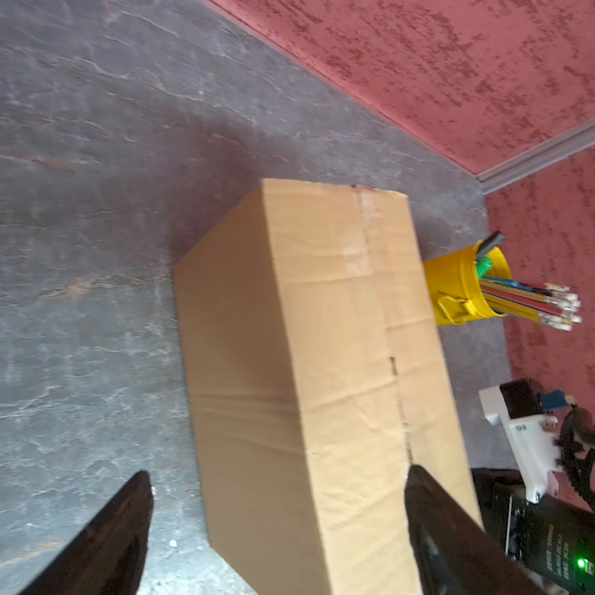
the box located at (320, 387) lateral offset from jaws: right by 0.9 in
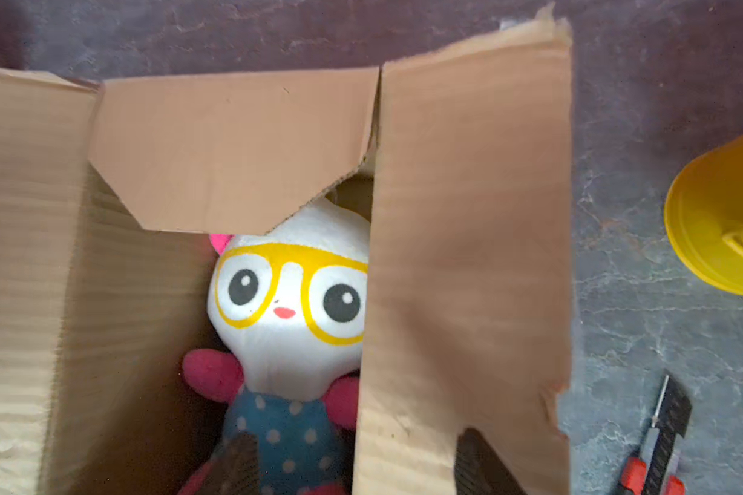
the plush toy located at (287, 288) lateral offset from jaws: left by 1.3 in
